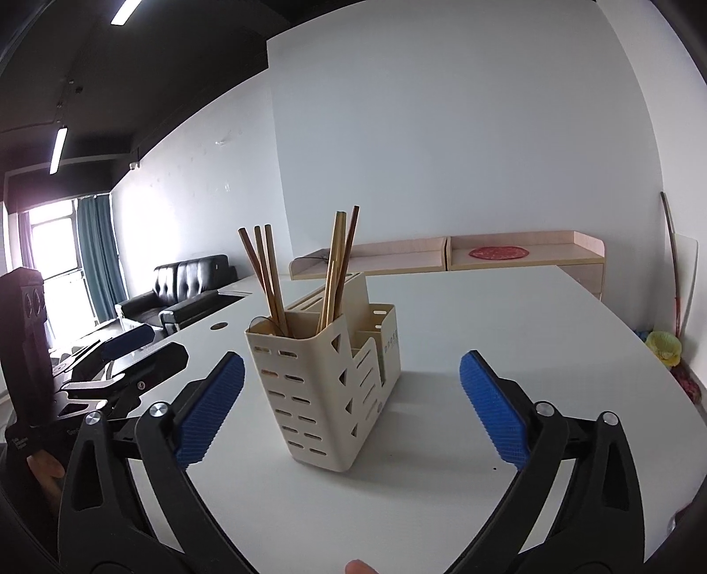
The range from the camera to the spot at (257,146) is 1.92m.
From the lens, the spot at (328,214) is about 1.65m away.
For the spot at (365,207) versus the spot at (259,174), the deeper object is the spot at (259,174).
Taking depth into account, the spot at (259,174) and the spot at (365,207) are 1.01m apart.
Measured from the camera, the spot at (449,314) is 0.58m away.
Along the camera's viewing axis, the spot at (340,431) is 0.22m out.
